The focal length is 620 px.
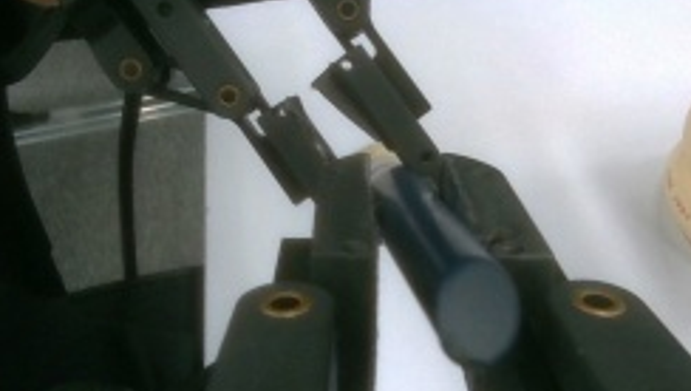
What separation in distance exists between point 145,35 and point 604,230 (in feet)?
0.856

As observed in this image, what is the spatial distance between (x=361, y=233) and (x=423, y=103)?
0.232 ft

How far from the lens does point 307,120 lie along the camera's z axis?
138 mm

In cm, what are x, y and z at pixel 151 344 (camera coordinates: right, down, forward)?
(-12.3, 9.4, 39.7)

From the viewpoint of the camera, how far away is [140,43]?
133mm

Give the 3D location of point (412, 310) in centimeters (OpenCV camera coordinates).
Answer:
(3.2, 5.5, 29.9)

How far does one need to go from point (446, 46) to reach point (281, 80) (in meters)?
0.116

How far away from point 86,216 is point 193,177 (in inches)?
8.69

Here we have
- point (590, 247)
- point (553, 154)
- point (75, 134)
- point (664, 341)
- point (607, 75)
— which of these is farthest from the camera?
point (75, 134)

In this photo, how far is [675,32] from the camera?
0.412 m

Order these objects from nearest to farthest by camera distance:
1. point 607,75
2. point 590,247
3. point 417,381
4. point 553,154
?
point 417,381 < point 590,247 < point 553,154 < point 607,75

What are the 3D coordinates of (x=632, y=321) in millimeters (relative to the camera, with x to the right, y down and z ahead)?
(31, 13, 66)

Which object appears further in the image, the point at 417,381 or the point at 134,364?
the point at 134,364

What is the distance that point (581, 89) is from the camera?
15.19 inches

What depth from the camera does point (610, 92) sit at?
0.383m

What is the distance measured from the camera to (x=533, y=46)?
1.363ft

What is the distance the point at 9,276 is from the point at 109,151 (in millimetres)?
854

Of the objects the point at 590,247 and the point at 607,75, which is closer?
the point at 590,247

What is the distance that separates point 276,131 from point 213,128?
264 millimetres

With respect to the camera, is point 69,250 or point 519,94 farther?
point 69,250

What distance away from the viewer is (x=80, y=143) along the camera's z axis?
134.7 centimetres

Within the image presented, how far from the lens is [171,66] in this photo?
5.60 inches

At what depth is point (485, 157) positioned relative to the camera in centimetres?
35.7
